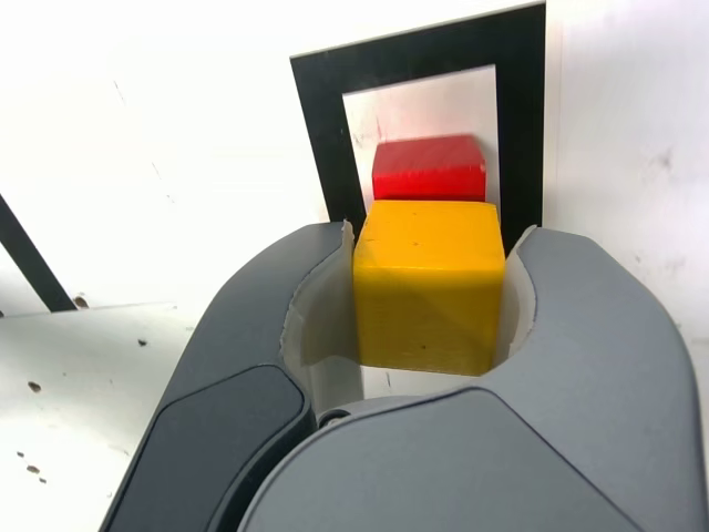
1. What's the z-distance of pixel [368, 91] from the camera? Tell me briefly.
In camera coordinates, pixel [368, 91] has a depth of 7in.
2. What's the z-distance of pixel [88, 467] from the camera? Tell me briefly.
In camera coordinates, pixel [88, 467] has a depth of 14in.
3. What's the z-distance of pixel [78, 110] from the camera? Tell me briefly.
In camera coordinates, pixel [78, 110] has a depth of 8in.
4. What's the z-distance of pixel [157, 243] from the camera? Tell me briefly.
In camera coordinates, pixel [157, 243] has a depth of 9in.
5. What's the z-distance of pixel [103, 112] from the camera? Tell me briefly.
In camera coordinates, pixel [103, 112] has a depth of 8in.
